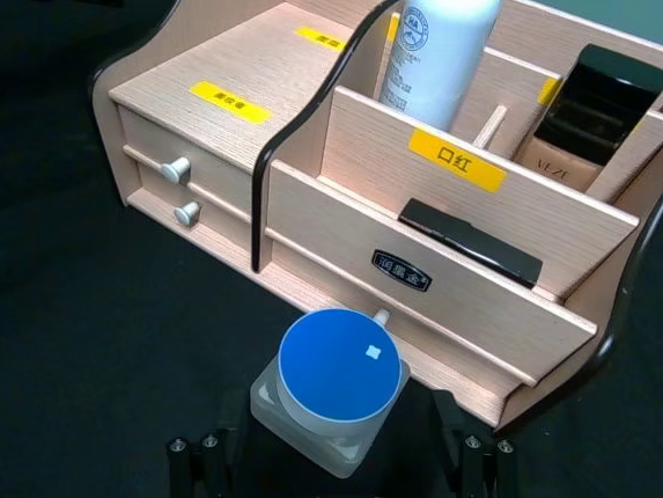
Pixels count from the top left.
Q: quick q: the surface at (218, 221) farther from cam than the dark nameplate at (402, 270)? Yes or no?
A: yes
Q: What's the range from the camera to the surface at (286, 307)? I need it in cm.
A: 27.0 cm
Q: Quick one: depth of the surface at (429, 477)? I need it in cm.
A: 22.4 cm
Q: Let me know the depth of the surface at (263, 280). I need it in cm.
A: 27.7 cm
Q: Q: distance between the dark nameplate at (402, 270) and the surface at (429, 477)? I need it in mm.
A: 105 mm
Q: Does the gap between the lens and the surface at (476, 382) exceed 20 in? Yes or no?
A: no
